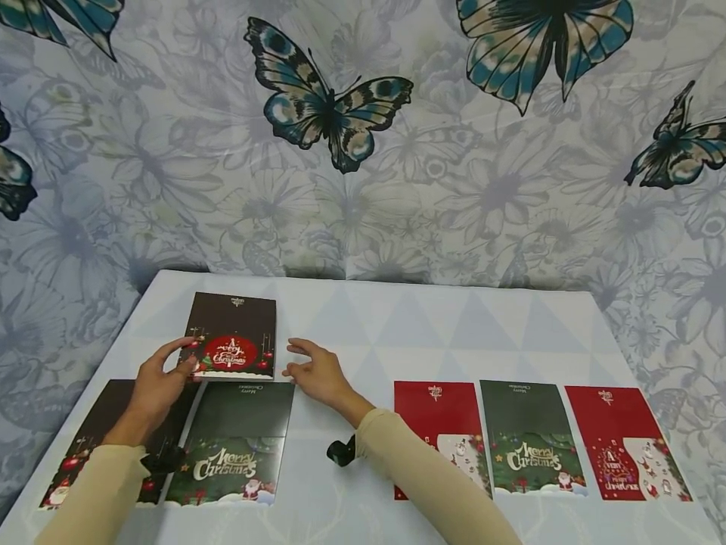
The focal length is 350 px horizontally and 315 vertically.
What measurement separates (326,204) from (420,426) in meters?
0.478

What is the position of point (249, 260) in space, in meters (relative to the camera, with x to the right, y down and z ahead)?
(-0.236, -0.029, 0.759)

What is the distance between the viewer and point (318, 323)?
726mm

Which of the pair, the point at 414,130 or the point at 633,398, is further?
the point at 633,398

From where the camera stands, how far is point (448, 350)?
0.689 m

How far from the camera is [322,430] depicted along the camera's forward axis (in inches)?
23.02

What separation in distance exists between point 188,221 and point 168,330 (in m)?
0.234

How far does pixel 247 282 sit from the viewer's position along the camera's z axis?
2.628 ft

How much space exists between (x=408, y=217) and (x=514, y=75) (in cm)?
31.0

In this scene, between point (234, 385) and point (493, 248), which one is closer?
point (234, 385)

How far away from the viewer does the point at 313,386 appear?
514 mm

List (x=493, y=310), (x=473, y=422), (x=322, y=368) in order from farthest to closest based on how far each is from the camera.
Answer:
1. (x=493, y=310)
2. (x=473, y=422)
3. (x=322, y=368)

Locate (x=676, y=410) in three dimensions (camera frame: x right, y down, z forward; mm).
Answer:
(534, 261, 548)

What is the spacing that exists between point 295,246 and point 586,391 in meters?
0.673

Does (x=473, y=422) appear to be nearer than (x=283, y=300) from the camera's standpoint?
Yes

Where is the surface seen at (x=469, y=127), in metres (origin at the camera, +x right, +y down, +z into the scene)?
(0.155, -0.234, 0.497)

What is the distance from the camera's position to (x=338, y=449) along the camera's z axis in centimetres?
48.7

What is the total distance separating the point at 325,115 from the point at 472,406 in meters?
0.586

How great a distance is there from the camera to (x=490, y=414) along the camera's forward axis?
910 millimetres

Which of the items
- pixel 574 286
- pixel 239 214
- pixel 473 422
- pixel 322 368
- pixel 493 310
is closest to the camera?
pixel 322 368

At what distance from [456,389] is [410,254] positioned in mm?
316

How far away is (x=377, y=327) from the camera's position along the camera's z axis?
723 mm

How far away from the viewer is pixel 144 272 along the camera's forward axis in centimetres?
79.5
